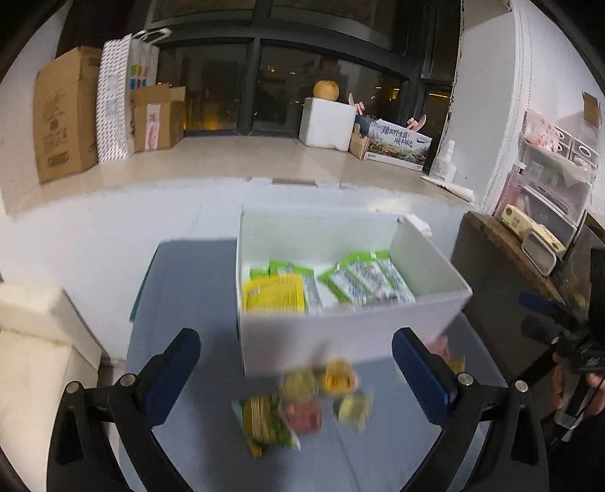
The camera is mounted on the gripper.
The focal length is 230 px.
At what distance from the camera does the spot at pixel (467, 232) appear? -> 650 millimeters
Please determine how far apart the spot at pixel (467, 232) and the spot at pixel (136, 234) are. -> 961 millimeters
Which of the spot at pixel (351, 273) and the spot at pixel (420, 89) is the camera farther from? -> the spot at pixel (420, 89)
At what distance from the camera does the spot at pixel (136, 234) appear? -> 396 millimeters
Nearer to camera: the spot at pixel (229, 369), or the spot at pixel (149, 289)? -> the spot at pixel (229, 369)
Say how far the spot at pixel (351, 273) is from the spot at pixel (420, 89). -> 1016 millimeters
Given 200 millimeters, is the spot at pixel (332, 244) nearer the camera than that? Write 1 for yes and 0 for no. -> 0
